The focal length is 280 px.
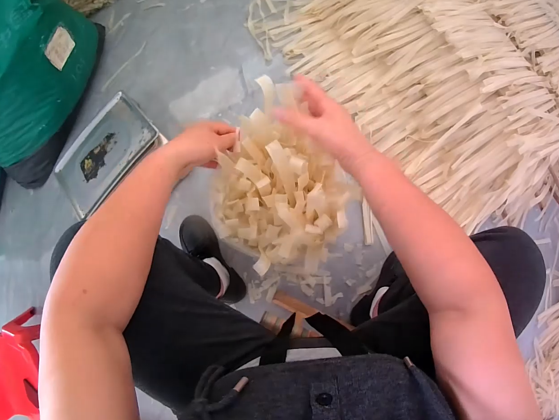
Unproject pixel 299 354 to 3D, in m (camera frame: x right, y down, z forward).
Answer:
(0.026, 0.186, 0.322)

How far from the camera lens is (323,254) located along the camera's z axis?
345 mm

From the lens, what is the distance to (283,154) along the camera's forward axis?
342 mm

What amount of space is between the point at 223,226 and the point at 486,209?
2.424ft

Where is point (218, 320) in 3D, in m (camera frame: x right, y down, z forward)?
(-0.082, 0.147, 0.343)

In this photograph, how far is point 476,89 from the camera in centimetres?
56.9

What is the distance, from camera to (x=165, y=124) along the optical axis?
0.785 metres

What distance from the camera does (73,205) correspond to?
634 mm

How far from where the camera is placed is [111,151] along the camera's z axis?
0.657m

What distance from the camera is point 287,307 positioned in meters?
0.687

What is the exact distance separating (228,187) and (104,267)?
0.228 metres

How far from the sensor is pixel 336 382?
7.95 inches

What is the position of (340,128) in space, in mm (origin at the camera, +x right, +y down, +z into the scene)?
(71, -96, 310)

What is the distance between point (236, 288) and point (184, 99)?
0.588m

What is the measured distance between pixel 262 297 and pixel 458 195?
2.030 feet

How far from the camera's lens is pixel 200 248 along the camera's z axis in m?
0.625
